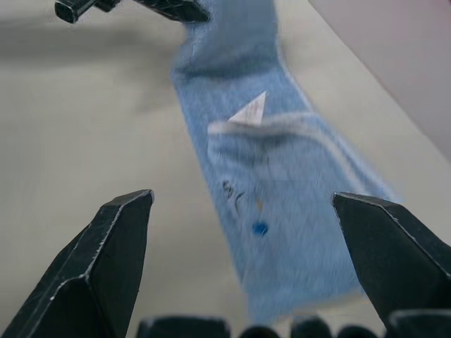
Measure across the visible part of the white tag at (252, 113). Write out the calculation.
True span ≈ 2.2 cm
Opposite edges: (246, 105), (260, 123)
Span in pixels = √((260 - 246)² + (123 - 105)²) = 23 px
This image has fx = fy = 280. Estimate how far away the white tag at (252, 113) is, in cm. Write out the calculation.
Distance from the camera = focal length × true span / span in pixels = 280 × 2.2 / 23 = 26.8 cm
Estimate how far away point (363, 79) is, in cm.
29.4
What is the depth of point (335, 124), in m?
0.26
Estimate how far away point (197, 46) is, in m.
0.28
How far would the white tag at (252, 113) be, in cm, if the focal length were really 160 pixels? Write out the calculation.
Distance from the camera = focal length × true span / span in pixels = 160 × 2.2 / 23 = 15.3 cm
